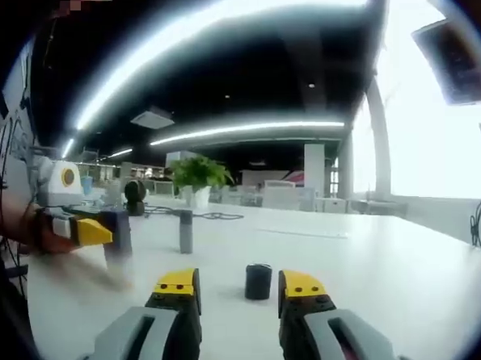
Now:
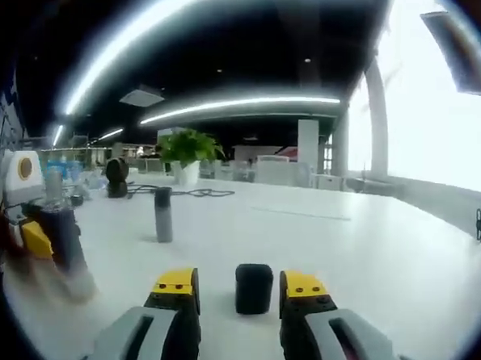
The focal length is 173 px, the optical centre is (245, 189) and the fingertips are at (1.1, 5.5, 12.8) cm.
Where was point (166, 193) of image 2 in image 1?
[189, 213]
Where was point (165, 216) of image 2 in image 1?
[187, 232]
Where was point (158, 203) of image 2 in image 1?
[182, 220]
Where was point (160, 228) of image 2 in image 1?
[183, 242]
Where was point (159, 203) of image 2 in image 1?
[182, 221]
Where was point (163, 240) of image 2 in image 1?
[186, 251]
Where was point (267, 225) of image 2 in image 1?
[272, 243]
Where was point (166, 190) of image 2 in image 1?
[189, 212]
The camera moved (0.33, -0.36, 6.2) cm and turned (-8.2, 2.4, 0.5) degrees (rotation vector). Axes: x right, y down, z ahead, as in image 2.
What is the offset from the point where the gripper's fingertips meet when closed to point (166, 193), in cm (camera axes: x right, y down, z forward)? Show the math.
Match in image 1: (189, 213)
Lens distortion: too large to triangulate
Depth by eye ≈ 23.3 cm
Right of the camera ≈ -11.6 cm
Down from the camera ≈ 0.6 cm
From the fingertips = (right, down, depth) - fingertips = (-11.6, 0.6, 23.3) - (1.1, 5.5, 12.8) = (-12.7, -4.9, 10.5) cm
Would closing now pinch that exact spot? no
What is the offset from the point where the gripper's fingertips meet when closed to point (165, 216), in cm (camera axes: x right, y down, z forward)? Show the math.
Match in image 1: (187, 232)
Lens distortion: too large to triangulate
Depth by eye ≈ 23.0 cm
Right of the camera ≈ -11.7 cm
Down from the camera ≈ 4.0 cm
From the fingertips = (right, down, depth) - fingertips = (-11.7, 4.0, 23.0) - (1.1, 5.5, 12.8) = (-12.8, -1.5, 10.2) cm
Would closing now pinch that exact spot? no
